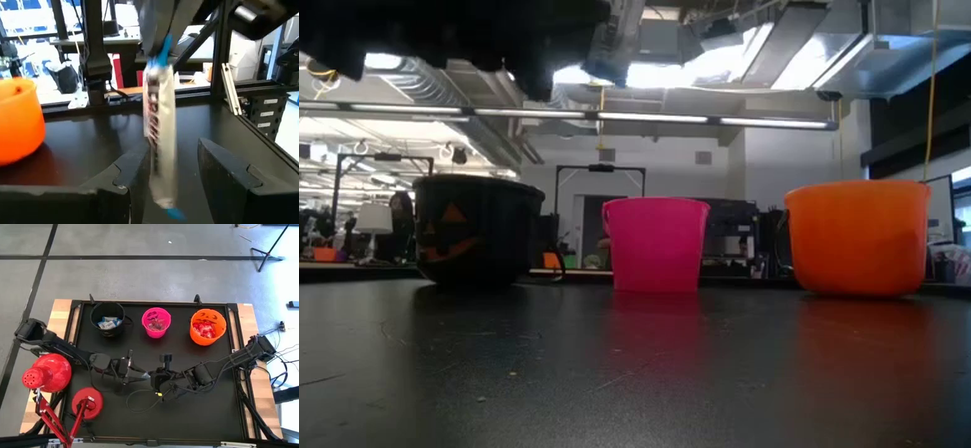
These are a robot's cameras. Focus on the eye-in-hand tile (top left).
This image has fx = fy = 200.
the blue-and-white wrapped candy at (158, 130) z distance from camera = 0.10 meters.
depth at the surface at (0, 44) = 1.78 meters.
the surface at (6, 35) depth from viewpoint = 2.79 meters.
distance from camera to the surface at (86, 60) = 0.50 meters.
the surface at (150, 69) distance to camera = 0.10 meters.
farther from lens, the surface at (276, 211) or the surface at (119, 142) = The surface at (119, 142).
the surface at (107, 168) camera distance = 0.07 meters.
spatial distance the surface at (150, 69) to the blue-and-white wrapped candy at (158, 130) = 0.03 meters.
